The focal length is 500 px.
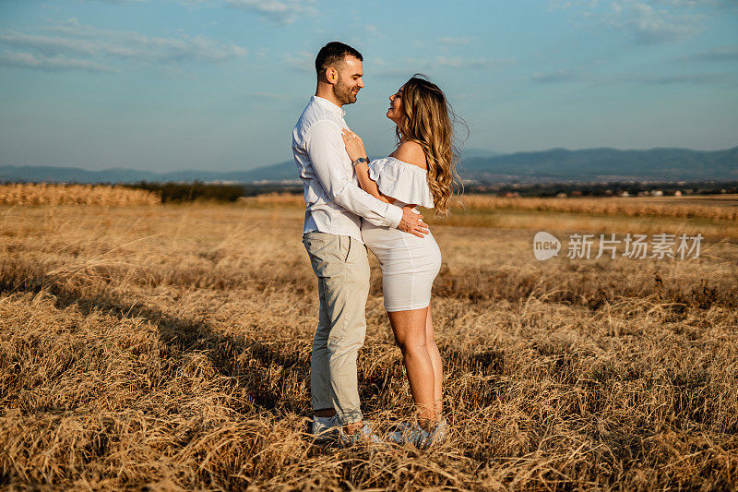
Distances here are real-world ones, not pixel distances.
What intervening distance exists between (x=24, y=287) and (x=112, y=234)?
164 inches

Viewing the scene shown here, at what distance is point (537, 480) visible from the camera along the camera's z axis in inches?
107

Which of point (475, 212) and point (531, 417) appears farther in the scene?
point (475, 212)

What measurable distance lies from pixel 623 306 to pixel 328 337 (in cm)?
499

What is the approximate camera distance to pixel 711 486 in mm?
2643

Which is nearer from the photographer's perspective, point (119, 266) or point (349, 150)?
point (349, 150)

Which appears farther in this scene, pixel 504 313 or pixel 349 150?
pixel 504 313

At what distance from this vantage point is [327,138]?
2.90 metres

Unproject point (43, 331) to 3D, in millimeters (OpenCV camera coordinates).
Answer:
(-3092, 816, 4715)

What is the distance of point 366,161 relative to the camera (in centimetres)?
308

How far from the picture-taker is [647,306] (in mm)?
6688

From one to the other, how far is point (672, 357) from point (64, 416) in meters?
4.98

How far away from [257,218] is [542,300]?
1871 centimetres

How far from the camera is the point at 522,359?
4.48m

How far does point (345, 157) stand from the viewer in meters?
2.97

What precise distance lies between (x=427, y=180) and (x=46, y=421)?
104 inches

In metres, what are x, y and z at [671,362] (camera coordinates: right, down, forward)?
(2.76, 1.06, 4.52)

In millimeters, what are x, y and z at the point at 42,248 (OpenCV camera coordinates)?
(-6002, 51, 9125)

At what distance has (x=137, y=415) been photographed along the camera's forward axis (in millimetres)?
2949

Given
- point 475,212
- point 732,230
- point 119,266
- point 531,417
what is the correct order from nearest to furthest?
point 531,417, point 119,266, point 732,230, point 475,212

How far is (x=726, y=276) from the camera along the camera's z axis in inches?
330

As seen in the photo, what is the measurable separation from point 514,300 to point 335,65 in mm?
5334

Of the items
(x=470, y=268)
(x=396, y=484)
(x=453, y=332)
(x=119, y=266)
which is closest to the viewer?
(x=396, y=484)
